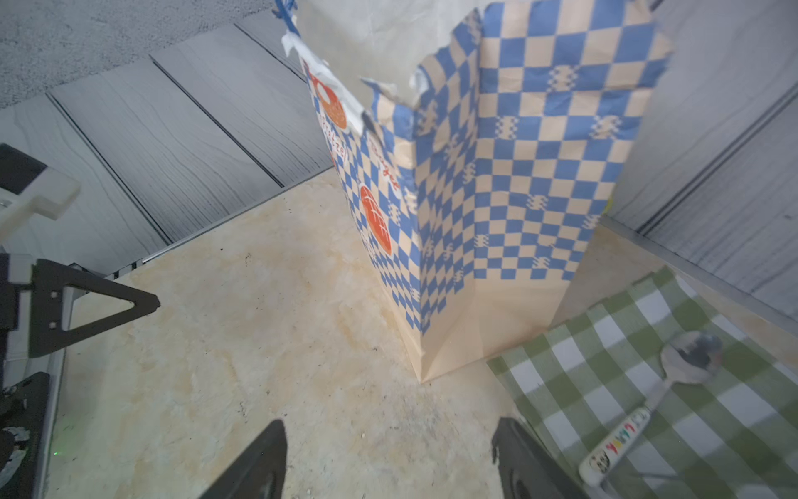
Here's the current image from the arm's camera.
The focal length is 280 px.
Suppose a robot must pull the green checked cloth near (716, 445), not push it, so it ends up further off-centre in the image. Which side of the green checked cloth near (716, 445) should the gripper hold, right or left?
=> right
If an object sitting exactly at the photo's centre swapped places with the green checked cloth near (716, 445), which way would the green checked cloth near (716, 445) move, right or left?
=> left
